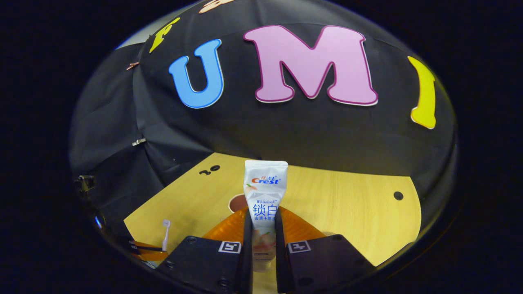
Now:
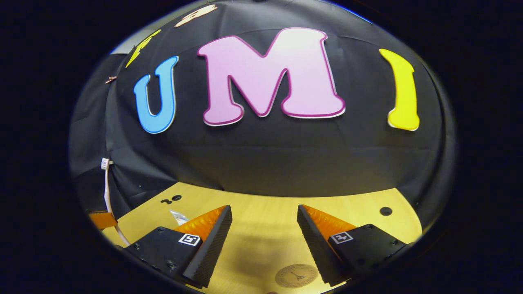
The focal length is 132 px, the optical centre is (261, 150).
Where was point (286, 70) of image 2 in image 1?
[332, 63]
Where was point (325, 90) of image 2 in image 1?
[363, 84]
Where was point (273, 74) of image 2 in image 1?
[321, 65]
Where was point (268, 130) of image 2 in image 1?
[314, 110]
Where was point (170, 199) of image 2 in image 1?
[209, 170]
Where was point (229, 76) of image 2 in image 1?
[280, 61]
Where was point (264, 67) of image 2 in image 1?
[313, 58]
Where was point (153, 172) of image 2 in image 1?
[189, 144]
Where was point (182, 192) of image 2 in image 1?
[220, 162]
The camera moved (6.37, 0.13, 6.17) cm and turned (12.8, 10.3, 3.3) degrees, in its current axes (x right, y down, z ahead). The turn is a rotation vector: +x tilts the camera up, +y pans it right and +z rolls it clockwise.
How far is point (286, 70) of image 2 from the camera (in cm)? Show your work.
Match in image 1: (332, 63)
Lens distortion: too large to triangulate
Estimated depth ≈ 24.1 cm
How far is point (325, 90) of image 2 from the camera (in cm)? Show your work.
Match in image 1: (363, 84)
Lens distortion: too large to triangulate
Estimated depth ≈ 24.5 cm
